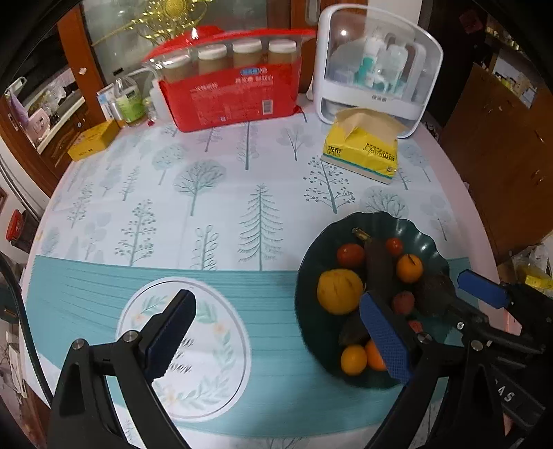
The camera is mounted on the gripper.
(1) Figure out whether the spot at [224, 88] or the spot at [152, 296] is nearer the camera.
Solution: spot at [152, 296]
(2) From where this photo was taken, how far away is the spot at [165, 297]? Measure in centimeters. Just the number.
Solution: 25.5
(3) Quick one: the spot at [238, 188] nearer the lens than the spot at [223, 311]? (Y/N)
Solution: N
(4) What is the depth value of the spot at [376, 226]? Measure in centimeters. Just the number.
Solution: 28.1
(5) What's the depth to the spot at [365, 399]? Measure in centimeters. Just the number.
Solution: 18.9
(6) Estimate how far the spot at [224, 88] lies from the spot at [165, 297] in the physical scene. Measure in centimeters. Just the number.
Solution: 38.3
